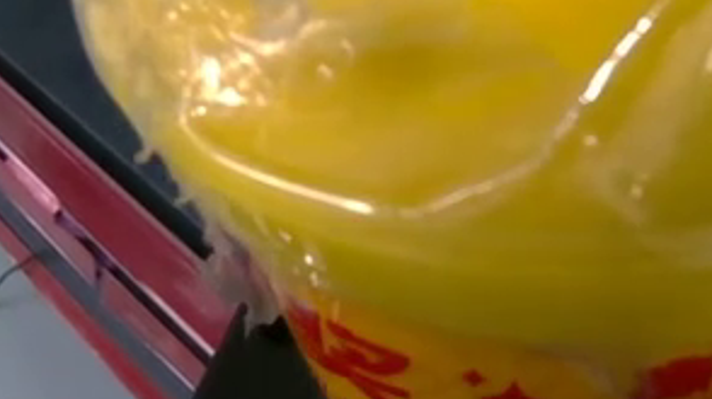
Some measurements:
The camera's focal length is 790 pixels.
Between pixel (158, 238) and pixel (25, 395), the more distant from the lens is pixel (25, 395).
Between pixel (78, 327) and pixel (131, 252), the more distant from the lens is pixel (78, 327).
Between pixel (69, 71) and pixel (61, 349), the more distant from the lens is pixel (61, 349).
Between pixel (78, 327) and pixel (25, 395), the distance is 12.2 centimeters.
